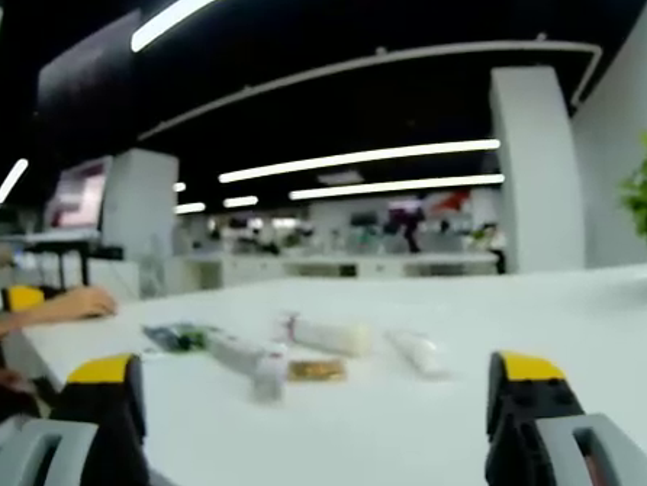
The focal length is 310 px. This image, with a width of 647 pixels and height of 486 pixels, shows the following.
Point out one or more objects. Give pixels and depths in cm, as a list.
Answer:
- brown sachet (315, 372): 33.3 cm
- packet (177, 338): 43.0 cm

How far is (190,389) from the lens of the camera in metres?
0.277

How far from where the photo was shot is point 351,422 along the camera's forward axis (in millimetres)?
226

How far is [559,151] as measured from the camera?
212.7 cm

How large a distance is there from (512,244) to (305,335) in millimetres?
2761

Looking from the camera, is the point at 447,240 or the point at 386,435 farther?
the point at 447,240

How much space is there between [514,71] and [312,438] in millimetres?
3352

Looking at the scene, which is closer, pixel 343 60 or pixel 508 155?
pixel 508 155

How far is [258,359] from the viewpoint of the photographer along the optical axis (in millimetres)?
319

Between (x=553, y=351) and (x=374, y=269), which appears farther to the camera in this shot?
(x=374, y=269)

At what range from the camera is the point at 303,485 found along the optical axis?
0.491 ft

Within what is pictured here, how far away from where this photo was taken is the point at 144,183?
430.7cm

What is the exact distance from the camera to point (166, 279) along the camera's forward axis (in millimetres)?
3482

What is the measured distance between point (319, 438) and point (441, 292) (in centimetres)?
70.8

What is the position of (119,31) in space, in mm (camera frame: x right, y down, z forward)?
(-635, -647, 627)

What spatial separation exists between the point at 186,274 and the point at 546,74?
471.7cm

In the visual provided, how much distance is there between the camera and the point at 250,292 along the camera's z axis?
37.87 inches

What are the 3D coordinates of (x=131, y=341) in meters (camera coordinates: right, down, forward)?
(-0.302, 0.161, 0.402)
